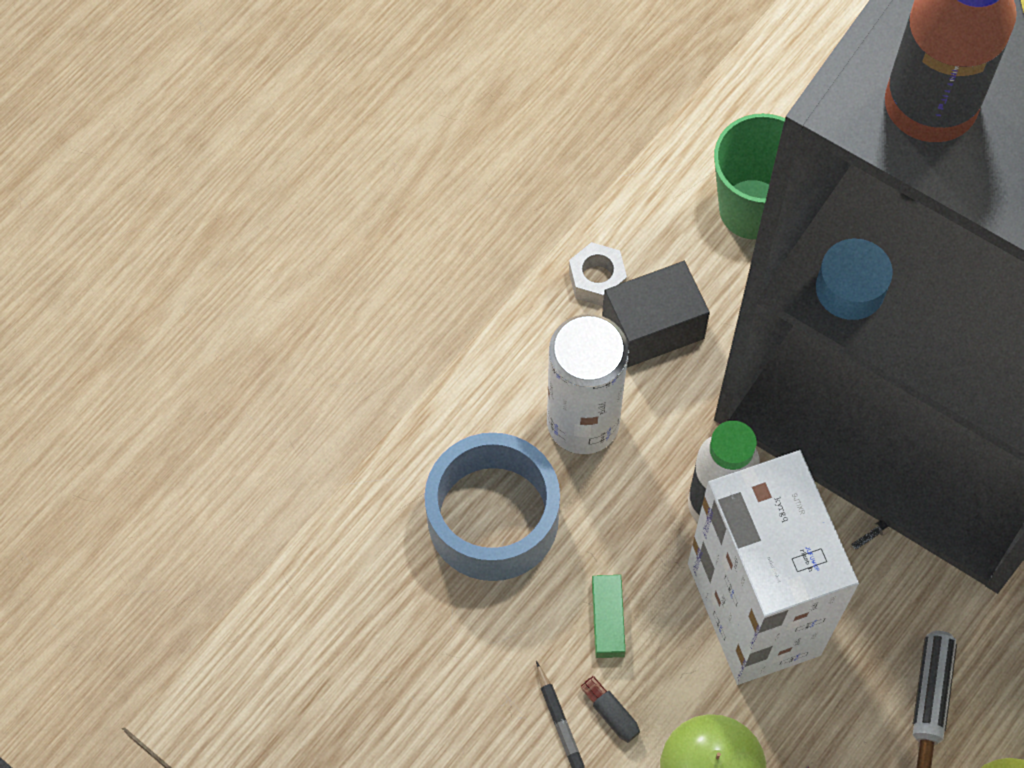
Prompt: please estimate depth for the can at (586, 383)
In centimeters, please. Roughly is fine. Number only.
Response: 130

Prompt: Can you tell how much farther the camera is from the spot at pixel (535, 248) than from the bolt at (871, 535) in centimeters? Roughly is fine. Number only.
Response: 101

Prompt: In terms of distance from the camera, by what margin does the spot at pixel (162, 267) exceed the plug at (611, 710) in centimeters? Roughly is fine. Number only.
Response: 106

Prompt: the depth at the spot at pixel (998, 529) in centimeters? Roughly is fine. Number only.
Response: 139

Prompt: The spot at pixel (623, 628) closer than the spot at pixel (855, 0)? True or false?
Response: true

